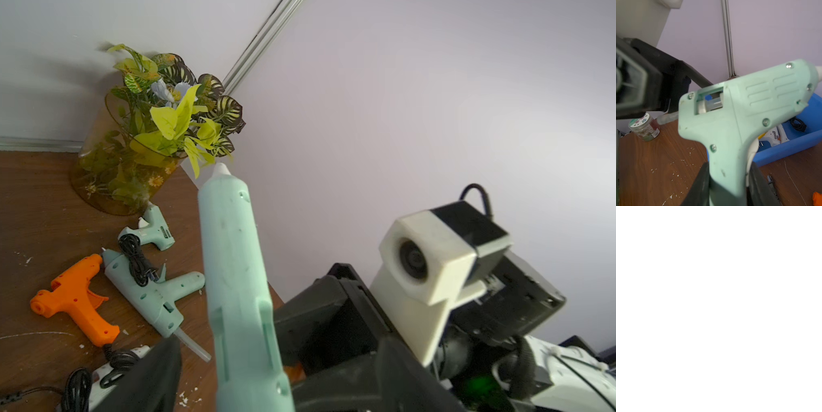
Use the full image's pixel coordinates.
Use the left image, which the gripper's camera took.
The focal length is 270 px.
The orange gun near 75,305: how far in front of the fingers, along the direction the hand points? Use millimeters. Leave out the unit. 189
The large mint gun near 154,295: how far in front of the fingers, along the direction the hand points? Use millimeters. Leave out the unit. 248
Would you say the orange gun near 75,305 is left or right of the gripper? left
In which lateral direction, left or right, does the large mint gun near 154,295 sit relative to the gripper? left
